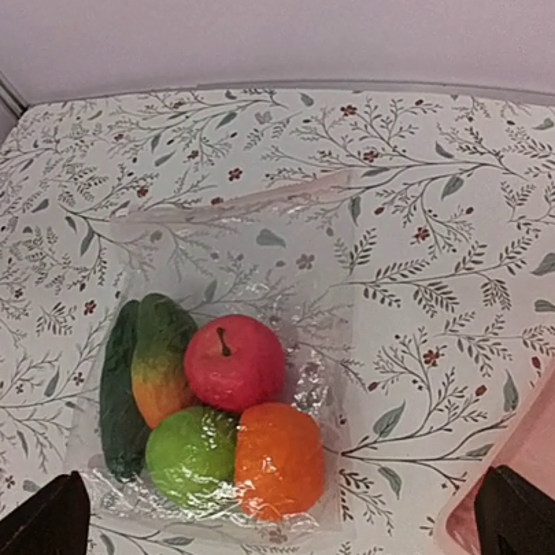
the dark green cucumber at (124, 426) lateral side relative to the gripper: Left
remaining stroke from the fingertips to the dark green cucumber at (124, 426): 8 inches
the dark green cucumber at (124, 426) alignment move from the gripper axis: Left 5 inches and down 7 inches
